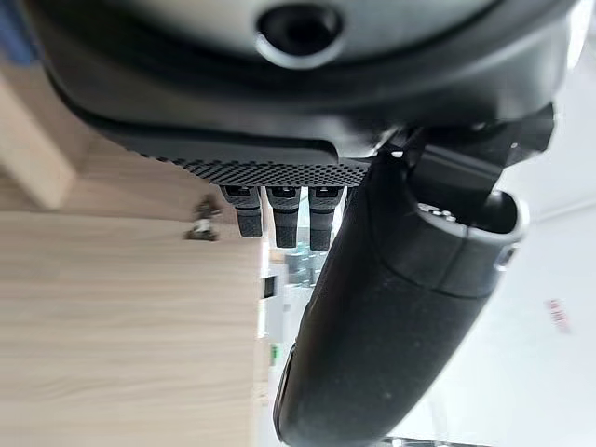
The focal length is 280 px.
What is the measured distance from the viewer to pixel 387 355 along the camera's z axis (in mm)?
67

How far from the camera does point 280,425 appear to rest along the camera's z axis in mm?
95

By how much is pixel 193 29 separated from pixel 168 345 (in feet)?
1.515

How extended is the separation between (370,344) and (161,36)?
0.236ft

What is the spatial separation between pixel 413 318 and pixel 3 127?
54.3cm

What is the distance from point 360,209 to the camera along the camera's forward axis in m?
0.062

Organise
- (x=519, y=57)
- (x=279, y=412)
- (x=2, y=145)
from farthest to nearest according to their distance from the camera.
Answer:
(x=2, y=145), (x=279, y=412), (x=519, y=57)

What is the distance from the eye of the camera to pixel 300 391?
81mm

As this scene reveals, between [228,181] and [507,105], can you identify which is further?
[228,181]

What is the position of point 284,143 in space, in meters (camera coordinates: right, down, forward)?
(-0.006, -0.020, 0.063)

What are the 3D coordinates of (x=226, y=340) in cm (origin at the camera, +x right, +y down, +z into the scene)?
(-12.9, 16.3, 43.0)

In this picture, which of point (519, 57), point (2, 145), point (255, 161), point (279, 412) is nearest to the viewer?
point (519, 57)

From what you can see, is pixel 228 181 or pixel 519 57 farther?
pixel 228 181

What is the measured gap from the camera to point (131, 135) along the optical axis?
2.41 inches

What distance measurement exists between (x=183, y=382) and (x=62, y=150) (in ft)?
1.430

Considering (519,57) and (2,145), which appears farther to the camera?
(2,145)

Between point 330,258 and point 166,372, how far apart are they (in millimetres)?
438

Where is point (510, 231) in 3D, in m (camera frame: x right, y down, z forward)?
(0.039, 0.000, 0.056)

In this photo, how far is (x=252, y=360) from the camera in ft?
1.409

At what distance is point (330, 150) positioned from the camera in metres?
0.064

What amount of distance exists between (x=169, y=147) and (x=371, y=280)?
2.19 inches

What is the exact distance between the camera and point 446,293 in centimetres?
5.7

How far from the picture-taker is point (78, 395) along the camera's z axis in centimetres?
37.8
